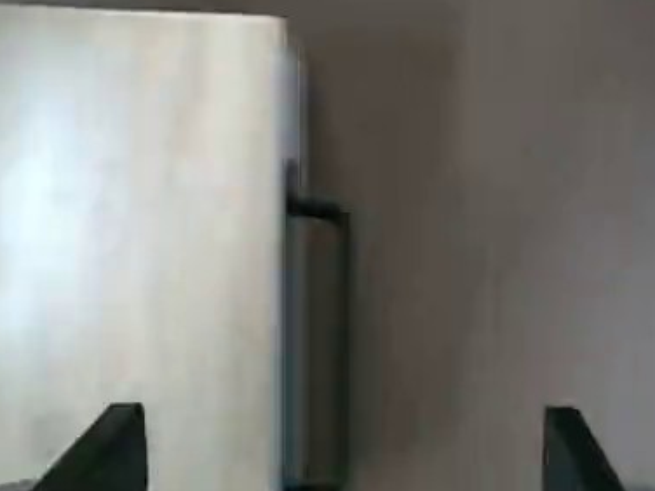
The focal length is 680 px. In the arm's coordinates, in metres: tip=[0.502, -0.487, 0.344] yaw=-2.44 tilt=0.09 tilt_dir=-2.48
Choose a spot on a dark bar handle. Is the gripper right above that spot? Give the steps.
Dark bar handle: pixel (345, 352)
Where the gripper would land: (339, 205)
Gap right in the picture ≈ 0.002 m
Gap up in the picture ≈ -0.112 m
Picture right, in the arm's axes = (cos(yaw), sin(yaw)) = (cos(-2.44), sin(-2.44)) = (-0.764, -0.645)
Picture up, in the arm's axes = (-sin(yaw), cos(yaw)) = (0.645, -0.764)
Move = gap right * picture right + gap up * picture up = 0.002 * (-0.764, -0.645) + (-0.112) * (0.645, -0.764) = (-0.074, 0.084) m
Goal = tip + move = (0.502, -0.487) + (-0.074, 0.084) = (0.428, -0.403) m
Distance to move = sqrt((-0.074)^2 + 0.084^2) = 0.112 m
Lined up (within 0.02 m)? 0.112 >= 0.02, so no
